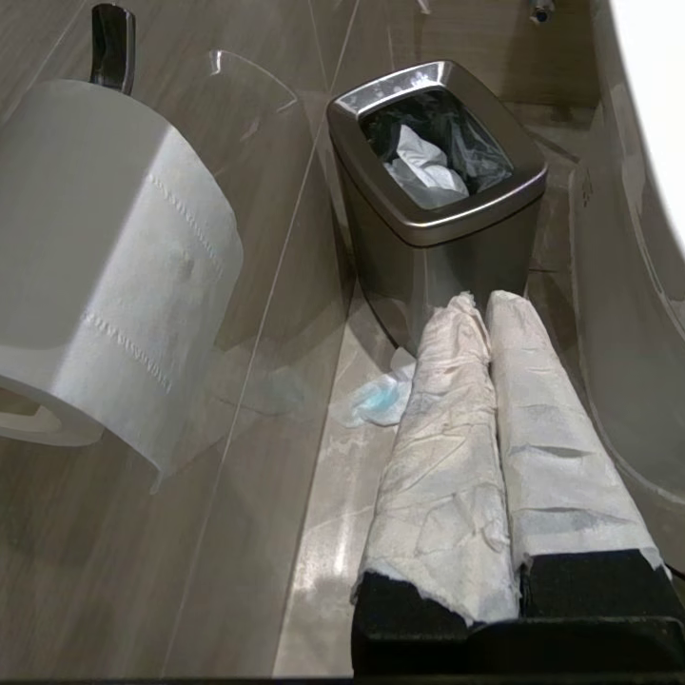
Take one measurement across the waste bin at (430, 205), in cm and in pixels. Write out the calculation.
Actual span: about 22.6 cm
Opposite edges: (348, 222), (544, 183)
Span in the image = sqrt((544 - 348)^2 + (222 - 183)^2) = 200 px
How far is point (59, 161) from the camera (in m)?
0.20
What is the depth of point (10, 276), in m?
0.18
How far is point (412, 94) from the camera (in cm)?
70.4
